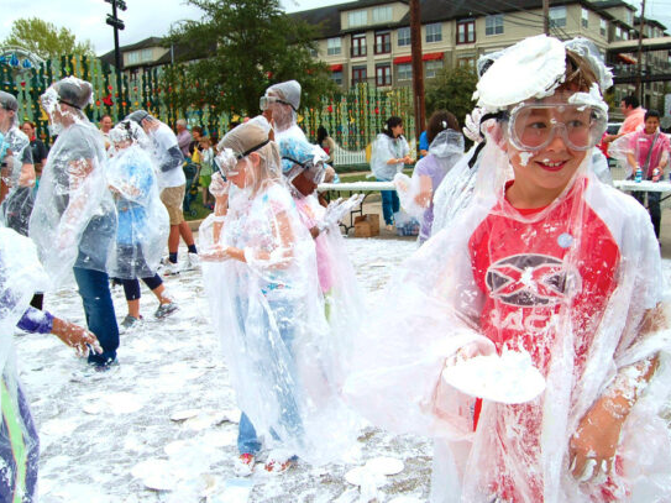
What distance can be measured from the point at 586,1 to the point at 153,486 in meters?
45.9

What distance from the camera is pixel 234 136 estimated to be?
2.64m

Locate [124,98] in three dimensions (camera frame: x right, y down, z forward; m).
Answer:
(-4.72, -3.42, 13.23)

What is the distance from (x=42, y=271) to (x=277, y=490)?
1.36 m

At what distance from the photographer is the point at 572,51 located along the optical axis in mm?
1326

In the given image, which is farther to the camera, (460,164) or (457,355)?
(460,164)

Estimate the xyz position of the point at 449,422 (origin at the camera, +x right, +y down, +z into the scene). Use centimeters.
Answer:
(26, 39, 135)

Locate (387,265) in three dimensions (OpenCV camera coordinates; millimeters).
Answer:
(603, 158, 6894)

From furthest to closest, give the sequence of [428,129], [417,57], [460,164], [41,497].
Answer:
[417,57] → [428,129] → [460,164] → [41,497]

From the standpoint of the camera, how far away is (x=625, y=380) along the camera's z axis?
122cm

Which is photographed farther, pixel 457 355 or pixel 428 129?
pixel 428 129

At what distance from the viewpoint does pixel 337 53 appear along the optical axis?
52.9m

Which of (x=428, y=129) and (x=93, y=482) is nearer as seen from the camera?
(x=93, y=482)

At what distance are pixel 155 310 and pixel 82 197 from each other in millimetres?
1952

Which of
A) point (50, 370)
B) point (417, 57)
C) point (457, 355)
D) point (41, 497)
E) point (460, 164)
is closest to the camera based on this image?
point (457, 355)

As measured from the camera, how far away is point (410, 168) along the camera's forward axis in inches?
821

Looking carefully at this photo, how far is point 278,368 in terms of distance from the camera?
8.65ft

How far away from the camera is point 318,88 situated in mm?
19779

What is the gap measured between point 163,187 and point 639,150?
19.8 feet

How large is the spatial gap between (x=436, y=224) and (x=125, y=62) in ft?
243

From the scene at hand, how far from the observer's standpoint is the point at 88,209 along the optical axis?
369 cm

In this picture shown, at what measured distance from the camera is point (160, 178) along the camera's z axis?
6.50 metres

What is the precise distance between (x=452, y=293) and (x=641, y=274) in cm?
41
